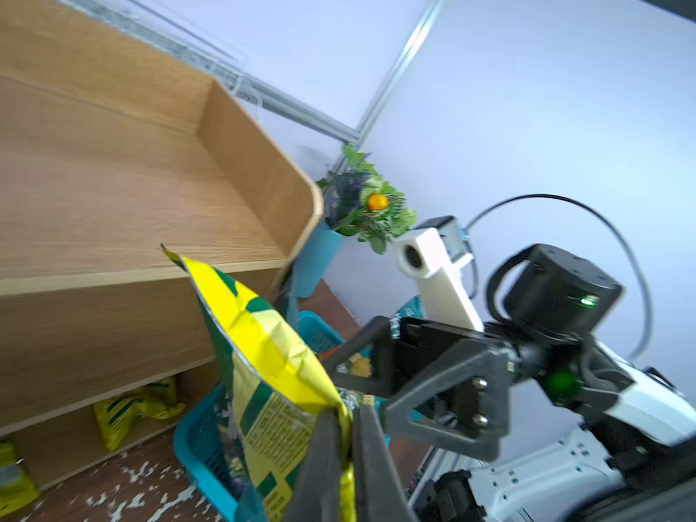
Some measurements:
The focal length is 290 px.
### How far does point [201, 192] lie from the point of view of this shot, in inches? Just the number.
12.5

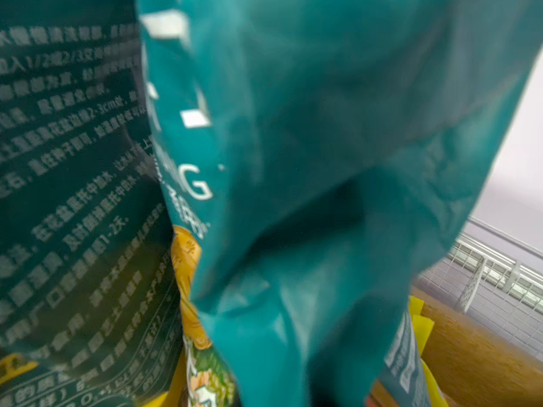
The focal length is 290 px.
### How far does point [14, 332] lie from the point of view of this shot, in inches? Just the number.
3.6

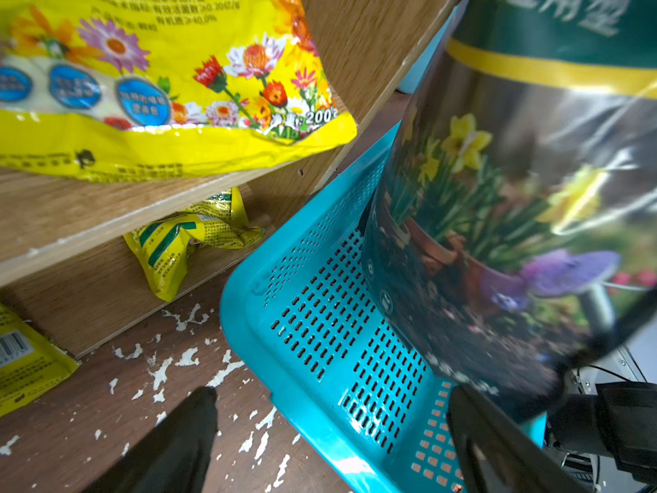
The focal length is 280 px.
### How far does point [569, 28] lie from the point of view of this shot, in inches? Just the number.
3.4

